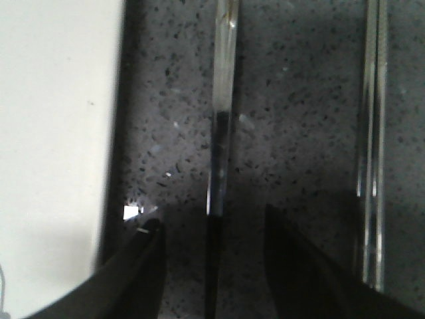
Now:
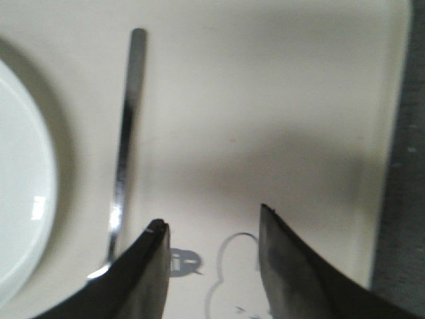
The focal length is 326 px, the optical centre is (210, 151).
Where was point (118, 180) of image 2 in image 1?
out of view
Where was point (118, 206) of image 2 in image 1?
out of view
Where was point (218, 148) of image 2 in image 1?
out of view
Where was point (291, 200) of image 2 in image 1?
out of view
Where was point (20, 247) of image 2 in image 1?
out of view
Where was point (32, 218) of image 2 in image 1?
out of view
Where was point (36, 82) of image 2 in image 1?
out of view
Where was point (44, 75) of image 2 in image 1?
out of view
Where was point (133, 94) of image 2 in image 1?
out of view
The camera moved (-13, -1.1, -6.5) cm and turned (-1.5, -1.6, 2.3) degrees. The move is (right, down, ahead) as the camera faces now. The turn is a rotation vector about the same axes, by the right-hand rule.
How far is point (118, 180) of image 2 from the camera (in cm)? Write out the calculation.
Same point in image 1: out of view, so can't triangulate
Estimated depth ≈ 19.6 cm
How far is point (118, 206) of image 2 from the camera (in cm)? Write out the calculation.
Same point in image 1: out of view, so can't triangulate
Estimated depth ≈ 19.7 cm
